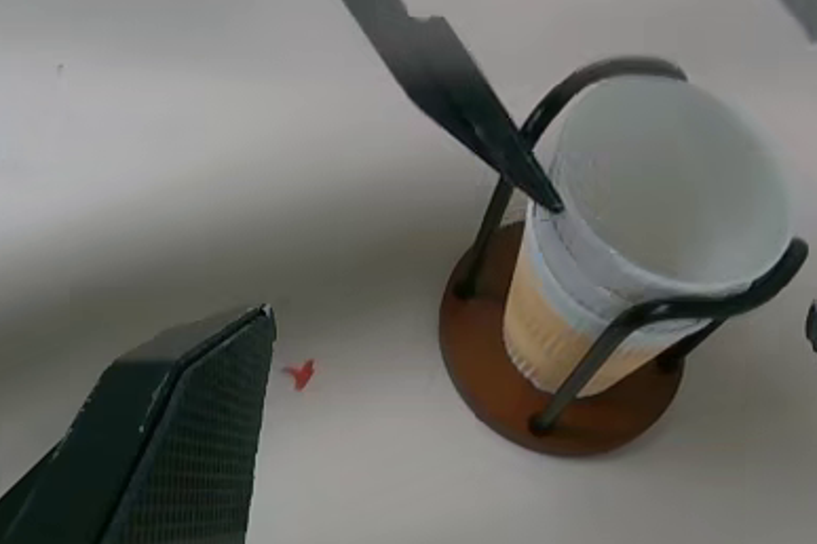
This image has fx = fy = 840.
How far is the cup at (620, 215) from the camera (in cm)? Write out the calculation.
Real size ≈ 6.2 cm
Opposite edges: (567, 113), (663, 296)
Size in pixels = √((663 - 567)² + (296 - 113)²) = 207 px
Depth = focal length × real size / size in pixels = 840 × 6.2 / 207 = 25.2 cm
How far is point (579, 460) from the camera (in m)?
0.33
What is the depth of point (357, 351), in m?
0.33
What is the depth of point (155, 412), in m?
0.07
